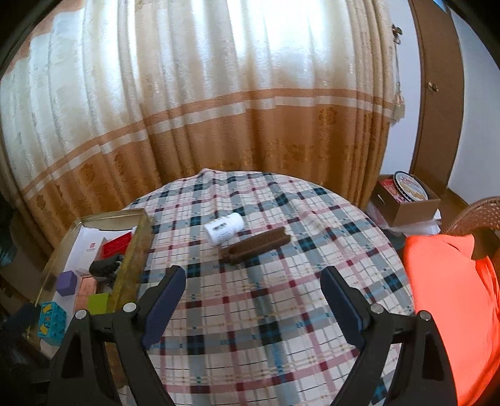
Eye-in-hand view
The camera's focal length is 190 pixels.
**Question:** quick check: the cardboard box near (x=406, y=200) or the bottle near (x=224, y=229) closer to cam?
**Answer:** the bottle

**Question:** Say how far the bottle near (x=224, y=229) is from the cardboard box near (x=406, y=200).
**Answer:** approximately 89.7 centimeters

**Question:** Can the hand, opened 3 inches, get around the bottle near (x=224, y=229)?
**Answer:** yes

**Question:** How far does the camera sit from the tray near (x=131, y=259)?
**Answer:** approximately 22.0 centimeters

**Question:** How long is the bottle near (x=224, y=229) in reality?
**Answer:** approximately 6.0 centimeters

